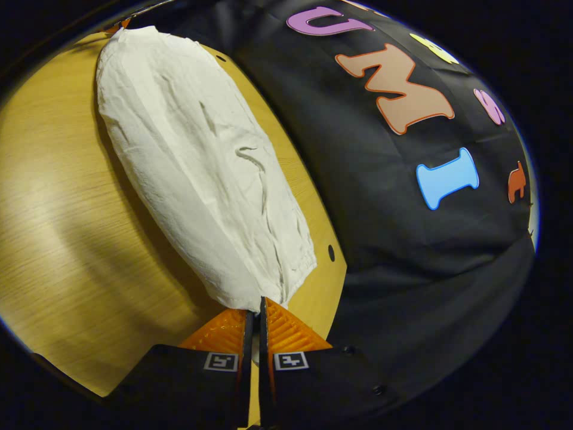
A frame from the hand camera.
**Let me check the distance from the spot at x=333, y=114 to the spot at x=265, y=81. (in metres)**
0.344 meters

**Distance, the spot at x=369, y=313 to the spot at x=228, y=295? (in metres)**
The distance is about 0.837 meters.

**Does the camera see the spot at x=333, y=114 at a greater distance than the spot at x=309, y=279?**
yep

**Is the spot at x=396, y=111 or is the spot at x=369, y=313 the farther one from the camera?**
the spot at x=369, y=313

